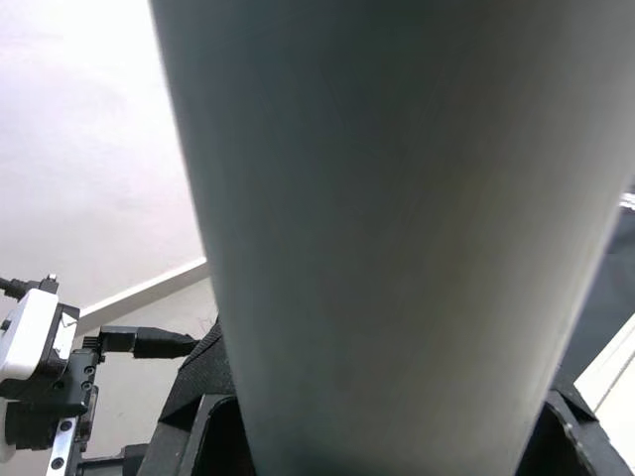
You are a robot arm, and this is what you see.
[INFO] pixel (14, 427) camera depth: 0.209 meters
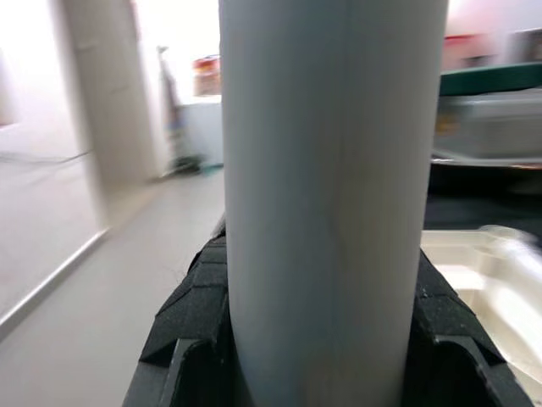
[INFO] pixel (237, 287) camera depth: 0.059 meters
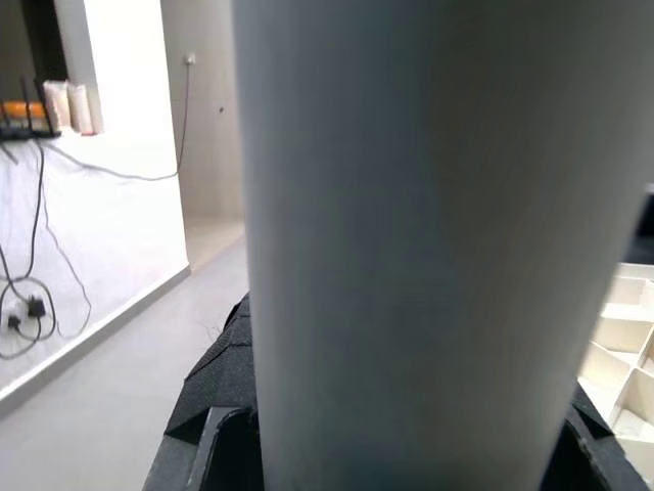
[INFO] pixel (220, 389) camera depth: 0.065 meters
